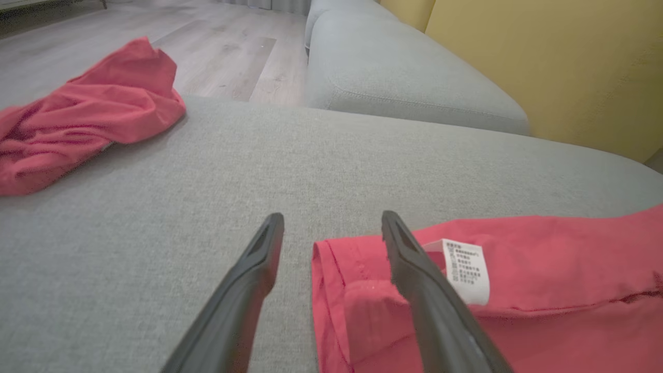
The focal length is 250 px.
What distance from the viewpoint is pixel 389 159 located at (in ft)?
0.92

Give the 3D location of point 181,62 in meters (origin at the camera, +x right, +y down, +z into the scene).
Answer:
(-0.828, -0.744, 1.366)

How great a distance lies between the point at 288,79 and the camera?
1433mm

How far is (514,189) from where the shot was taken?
27.1 cm

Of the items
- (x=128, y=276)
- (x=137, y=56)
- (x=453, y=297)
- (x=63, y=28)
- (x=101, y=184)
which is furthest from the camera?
(x=63, y=28)

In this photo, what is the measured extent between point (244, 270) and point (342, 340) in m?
0.08

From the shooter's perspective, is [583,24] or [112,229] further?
[583,24]

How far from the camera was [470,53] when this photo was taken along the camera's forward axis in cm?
96.7

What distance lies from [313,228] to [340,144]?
130 mm

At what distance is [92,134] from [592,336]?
15.61 inches

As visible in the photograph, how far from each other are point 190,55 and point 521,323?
1.89 metres

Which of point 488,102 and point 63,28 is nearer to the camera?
point 488,102

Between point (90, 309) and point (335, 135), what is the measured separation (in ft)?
0.85

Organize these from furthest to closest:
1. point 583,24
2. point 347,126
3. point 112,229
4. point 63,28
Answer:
point 63,28 > point 583,24 > point 347,126 > point 112,229

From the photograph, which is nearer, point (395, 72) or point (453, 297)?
point (453, 297)

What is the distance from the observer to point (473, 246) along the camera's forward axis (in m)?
0.14

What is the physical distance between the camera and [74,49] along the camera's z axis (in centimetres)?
132.0

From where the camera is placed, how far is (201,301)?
148 mm

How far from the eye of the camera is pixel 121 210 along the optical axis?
0.18 metres

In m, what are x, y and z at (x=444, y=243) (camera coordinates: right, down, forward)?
(0.061, 0.025, 0.137)

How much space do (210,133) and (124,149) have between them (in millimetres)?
80

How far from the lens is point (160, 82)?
0.862 feet

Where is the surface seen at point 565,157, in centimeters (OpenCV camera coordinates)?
(35.8, -6.1, 37.4)
